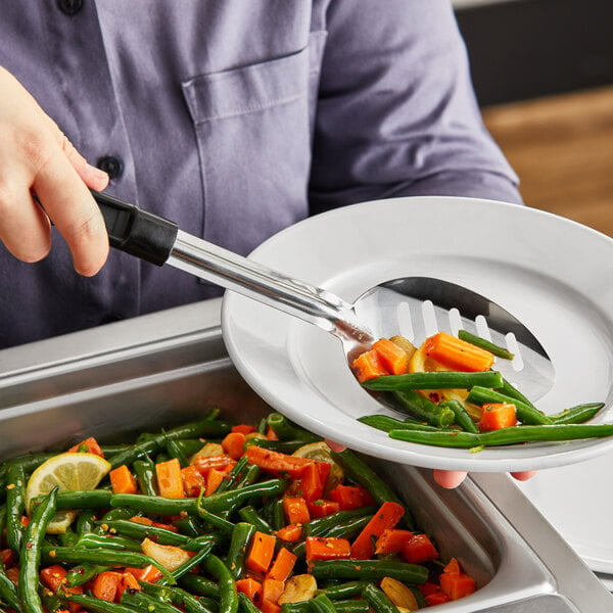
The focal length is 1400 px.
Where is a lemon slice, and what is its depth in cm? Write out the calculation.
Location: (65, 481)
Edge pixels: (29, 514), (95, 455)
Size in the image = sqrt((95 - 29)**2 + (514 - 455)**2) = 89 px
True size ~ 4.8 cm
Depth = focal length * true size / size in the image = 1400 * 4.8 / 89 = 75.5 cm
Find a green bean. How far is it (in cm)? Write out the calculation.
Location: (192, 504)
Edge pixels: (112, 506), (284, 489)
Size in the image = sqrt((284 - 112)**2 + (506 - 489)**2) = 173 px
True size ~ 9.1 cm
Depth = focal length * true size / size in the image = 1400 * 9.1 / 173 = 73.6 cm
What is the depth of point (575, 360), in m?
0.712
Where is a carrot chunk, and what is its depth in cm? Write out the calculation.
Location: (458, 354)
Edge pixels: (424, 342), (492, 364)
Size in the image = sqrt((492 - 424)**2 + (364 - 342)**2) = 71 px
True size ~ 3.6 cm
Depth = focal length * true size / size in the image = 1400 * 3.6 / 71 = 71.0 cm
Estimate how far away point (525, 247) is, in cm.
77.2
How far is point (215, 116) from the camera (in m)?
0.891
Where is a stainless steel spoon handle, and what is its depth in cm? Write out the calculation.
Location: (223, 267)
Edge pixels: (92, 193), (368, 334)
Size in the image = sqrt((368 - 92)**2 + (334 - 193)**2) = 310 px
True size ~ 15.1 cm
Depth = focal length * true size / size in the image = 1400 * 15.1 / 310 = 68.2 cm
